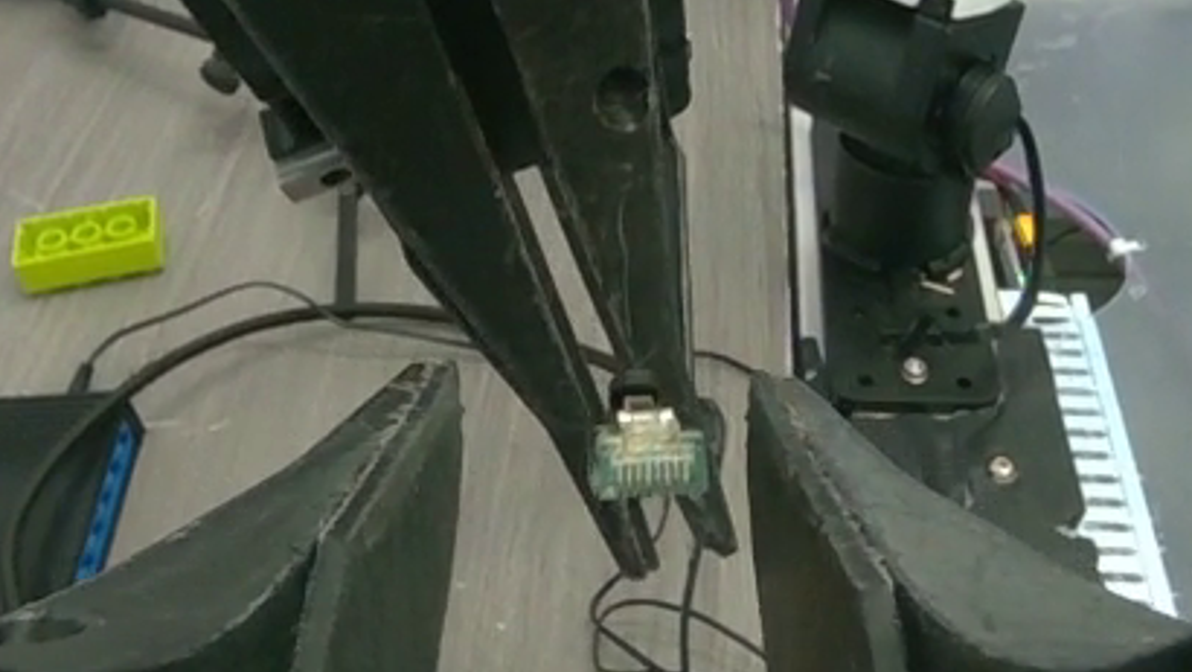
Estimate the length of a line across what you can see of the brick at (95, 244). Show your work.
Real size ≈ 6.8 cm
Opposite edges: (14, 259), (160, 233)
Size in pixels = √((160 - 14)² + (259 - 233)²) = 148 px
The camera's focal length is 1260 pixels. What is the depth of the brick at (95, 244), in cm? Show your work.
Distance = focal length × real size / size in pixels = 1260 × 6.8 / 148 = 57.9 cm
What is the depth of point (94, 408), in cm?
50.7
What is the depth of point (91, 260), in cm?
58.1
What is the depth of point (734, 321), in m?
0.560
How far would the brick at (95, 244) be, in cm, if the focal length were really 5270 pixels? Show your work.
Distance = focal length × real size / size in pixels = 5270 × 6.8 / 148 = 242.1 cm
